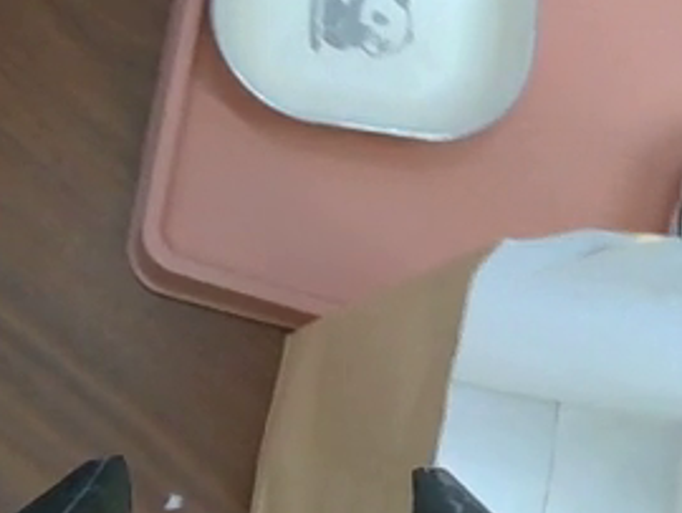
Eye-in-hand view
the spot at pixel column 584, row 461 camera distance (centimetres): 49
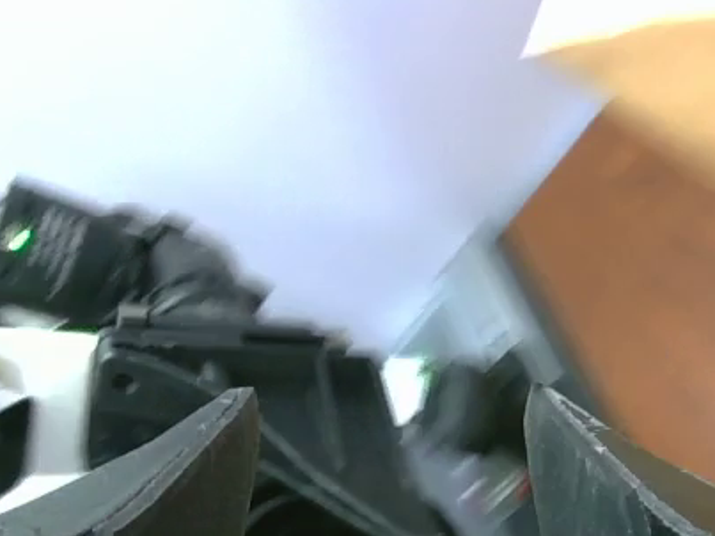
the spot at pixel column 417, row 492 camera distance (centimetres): 22
